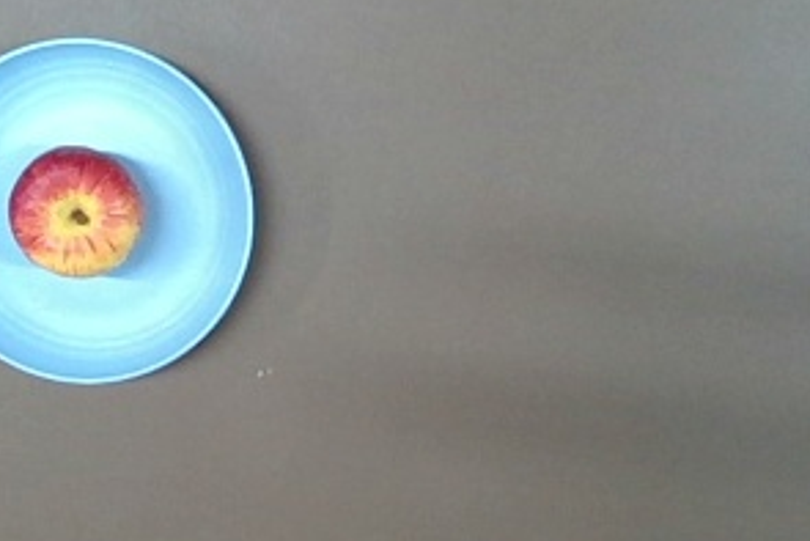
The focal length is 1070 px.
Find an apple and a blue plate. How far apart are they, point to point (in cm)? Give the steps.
Apple: at (75, 199), depth ≈ 56.0 cm
Blue plate: at (111, 97), depth ≈ 61.7 cm
Gap across the image ≈ 6.2 cm
Depth gap = 61.7 - 56.0 = 5.7 cm
Distance = √(gap across the image² + depth gap²) = √(6.2² + 5.7²) = 8.4 cm
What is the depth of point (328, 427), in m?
0.65
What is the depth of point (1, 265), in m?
0.64
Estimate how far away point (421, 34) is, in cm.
60.8
